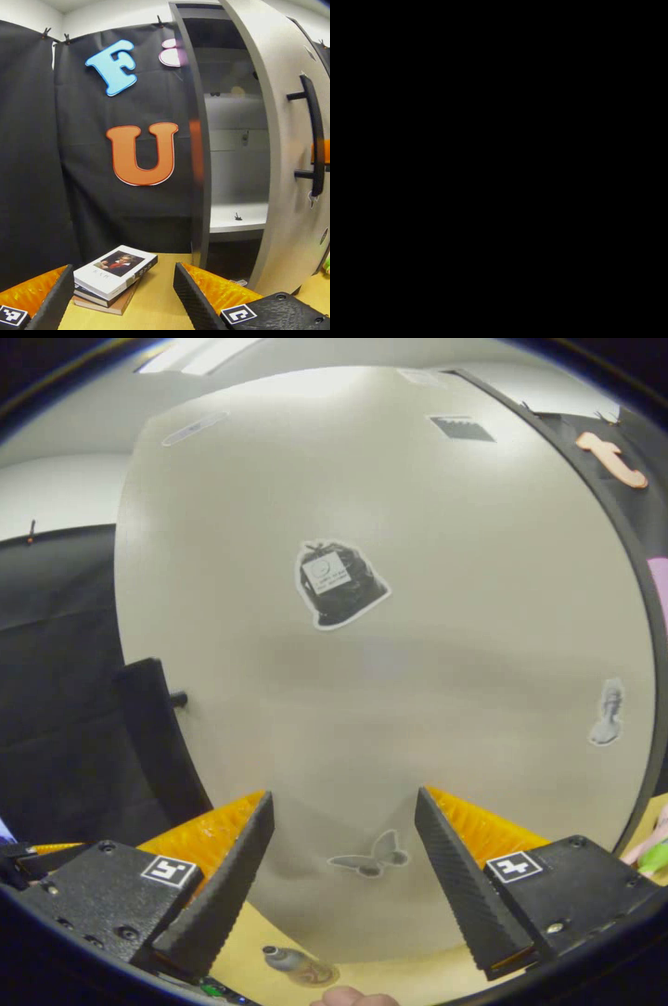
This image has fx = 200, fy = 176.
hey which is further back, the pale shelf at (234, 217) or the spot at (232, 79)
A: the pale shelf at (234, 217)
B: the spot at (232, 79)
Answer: B
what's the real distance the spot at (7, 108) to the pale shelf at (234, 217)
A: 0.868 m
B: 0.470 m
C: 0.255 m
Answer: A
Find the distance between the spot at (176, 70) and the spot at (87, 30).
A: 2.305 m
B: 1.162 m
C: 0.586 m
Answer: C
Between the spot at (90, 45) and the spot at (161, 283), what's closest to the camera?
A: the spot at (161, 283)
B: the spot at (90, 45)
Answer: A
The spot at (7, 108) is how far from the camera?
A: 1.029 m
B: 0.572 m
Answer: B
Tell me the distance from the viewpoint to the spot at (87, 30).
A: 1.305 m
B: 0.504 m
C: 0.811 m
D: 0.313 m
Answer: C
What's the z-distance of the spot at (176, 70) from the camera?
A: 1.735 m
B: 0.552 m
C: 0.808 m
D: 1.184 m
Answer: C
